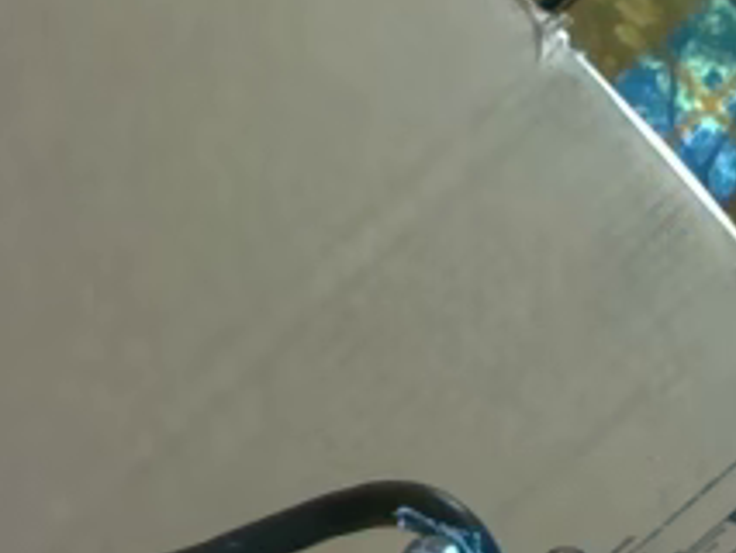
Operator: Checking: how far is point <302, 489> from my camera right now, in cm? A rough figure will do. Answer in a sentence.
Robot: Relative to the camera, point <302, 489> sits at a depth of 53 cm.
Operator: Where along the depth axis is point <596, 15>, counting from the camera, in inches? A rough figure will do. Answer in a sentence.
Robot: From the lens, point <596, 15> is about 94 in away.
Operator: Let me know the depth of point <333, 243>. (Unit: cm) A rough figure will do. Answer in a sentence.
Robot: Point <333, 243> sits 52 cm from the camera.
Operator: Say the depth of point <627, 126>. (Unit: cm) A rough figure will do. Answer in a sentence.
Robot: Relative to the camera, point <627, 126> sits at a depth of 49 cm.
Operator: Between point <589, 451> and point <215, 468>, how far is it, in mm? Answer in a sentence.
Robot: The actual distance between point <215, 468> and point <589, 451> is close to 173 mm.
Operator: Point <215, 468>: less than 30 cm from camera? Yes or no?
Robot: No
